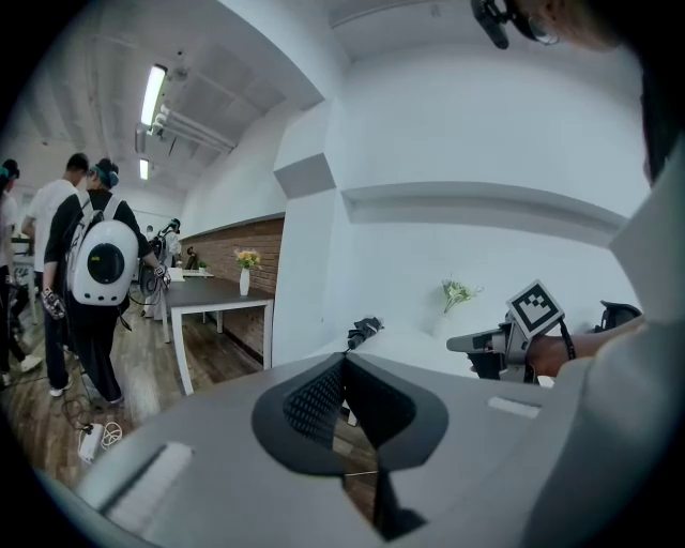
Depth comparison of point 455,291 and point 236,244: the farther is point 236,244.
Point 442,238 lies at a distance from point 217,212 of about 104.5 inches.
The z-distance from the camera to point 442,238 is 28.6 inches.
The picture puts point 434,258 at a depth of 29.4 inches.
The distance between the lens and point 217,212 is 74.8 inches.
